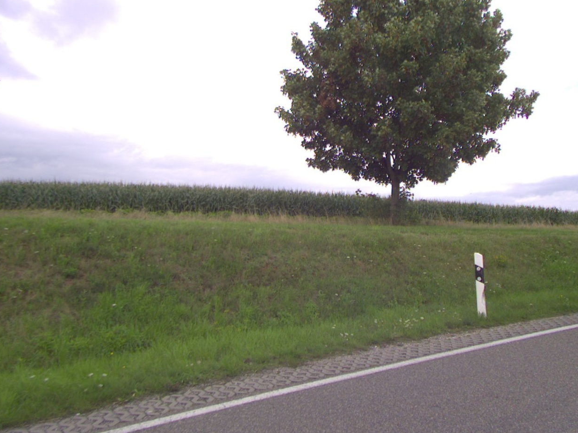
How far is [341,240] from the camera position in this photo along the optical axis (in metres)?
9.99

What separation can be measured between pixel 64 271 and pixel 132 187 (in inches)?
844

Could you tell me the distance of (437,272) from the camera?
9.89m

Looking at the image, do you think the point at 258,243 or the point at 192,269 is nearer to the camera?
the point at 192,269

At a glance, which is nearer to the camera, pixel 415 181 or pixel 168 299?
pixel 168 299

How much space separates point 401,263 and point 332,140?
868 cm

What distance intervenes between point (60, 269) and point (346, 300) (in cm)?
455

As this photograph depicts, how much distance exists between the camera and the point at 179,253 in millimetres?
7963

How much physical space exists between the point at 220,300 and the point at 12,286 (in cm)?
280

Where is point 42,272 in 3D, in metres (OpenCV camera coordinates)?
(-3.51, 0.77, 6.76)

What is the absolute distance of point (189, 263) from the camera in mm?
7825

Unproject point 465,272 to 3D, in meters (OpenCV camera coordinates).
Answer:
(3.99, 1.23, 10.31)

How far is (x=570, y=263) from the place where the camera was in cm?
1146

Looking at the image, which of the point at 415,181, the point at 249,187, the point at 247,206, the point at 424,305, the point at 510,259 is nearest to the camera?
the point at 424,305

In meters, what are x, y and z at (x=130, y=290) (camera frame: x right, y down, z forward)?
(-2.30, 1.04, 6.83)

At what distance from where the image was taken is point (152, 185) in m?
27.7

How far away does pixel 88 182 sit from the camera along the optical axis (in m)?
28.4

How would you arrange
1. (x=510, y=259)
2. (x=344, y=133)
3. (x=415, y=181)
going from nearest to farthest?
(x=510, y=259)
(x=344, y=133)
(x=415, y=181)

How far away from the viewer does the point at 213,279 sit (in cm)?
778

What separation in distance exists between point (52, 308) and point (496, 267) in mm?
9294

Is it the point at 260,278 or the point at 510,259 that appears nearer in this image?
the point at 260,278

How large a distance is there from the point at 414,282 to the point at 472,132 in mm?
10765

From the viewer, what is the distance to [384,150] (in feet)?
60.3
